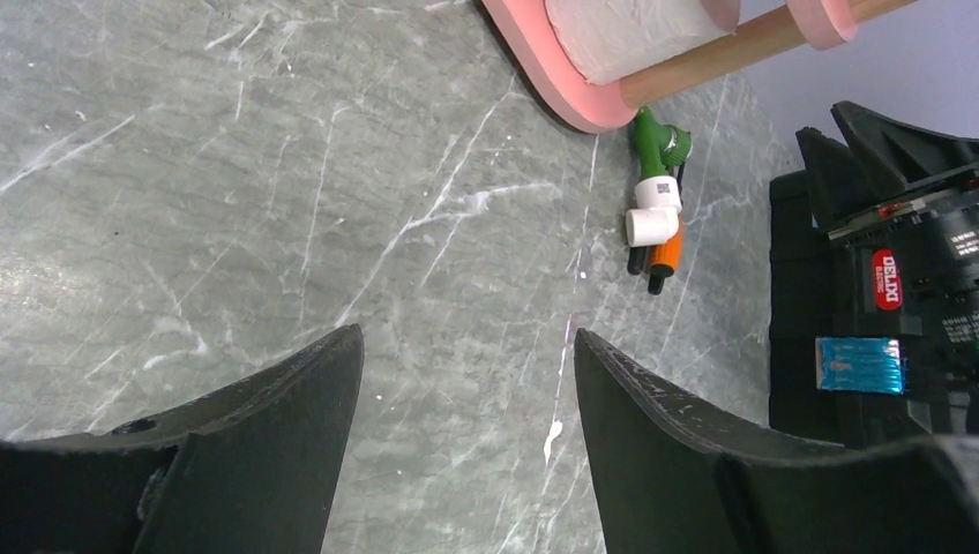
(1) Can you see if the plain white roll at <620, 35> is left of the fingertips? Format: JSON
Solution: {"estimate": false}
